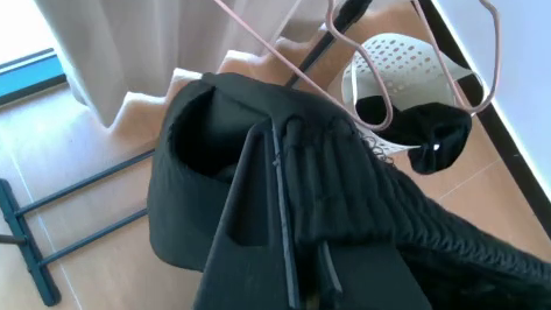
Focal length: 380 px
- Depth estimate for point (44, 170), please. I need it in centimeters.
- 116.3 cm.
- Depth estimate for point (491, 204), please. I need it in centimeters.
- 159.9 cm.
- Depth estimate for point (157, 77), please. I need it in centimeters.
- 111.1 cm.
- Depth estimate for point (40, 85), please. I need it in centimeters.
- 117.2 cm.
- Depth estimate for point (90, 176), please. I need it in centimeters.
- 119.7 cm.
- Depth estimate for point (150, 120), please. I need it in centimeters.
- 130.0 cm.
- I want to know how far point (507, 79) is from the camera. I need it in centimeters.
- 152.2 cm.
